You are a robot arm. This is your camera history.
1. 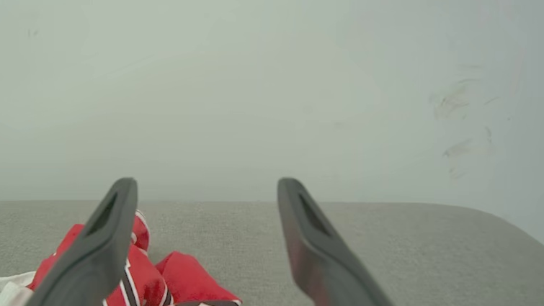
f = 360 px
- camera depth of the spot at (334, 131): 67.9 centimetres.
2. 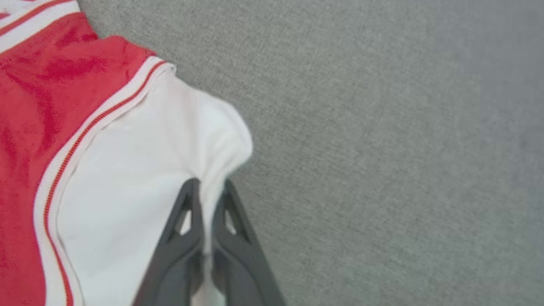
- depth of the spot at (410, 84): 23.8 centimetres.
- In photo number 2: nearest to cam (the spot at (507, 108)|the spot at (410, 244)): The spot at (410, 244).
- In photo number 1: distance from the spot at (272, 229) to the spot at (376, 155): 33.6 centimetres.
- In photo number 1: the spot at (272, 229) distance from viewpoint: 43.5 centimetres.
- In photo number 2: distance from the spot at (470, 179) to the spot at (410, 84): 6.7 centimetres.
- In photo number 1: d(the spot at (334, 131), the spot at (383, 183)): 14.1 centimetres.
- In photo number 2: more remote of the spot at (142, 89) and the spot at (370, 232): The spot at (370, 232).
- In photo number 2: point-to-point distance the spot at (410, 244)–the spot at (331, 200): 5.1 centimetres.
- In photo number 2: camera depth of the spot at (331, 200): 20.2 centimetres.
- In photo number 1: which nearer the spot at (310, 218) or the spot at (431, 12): The spot at (310, 218).
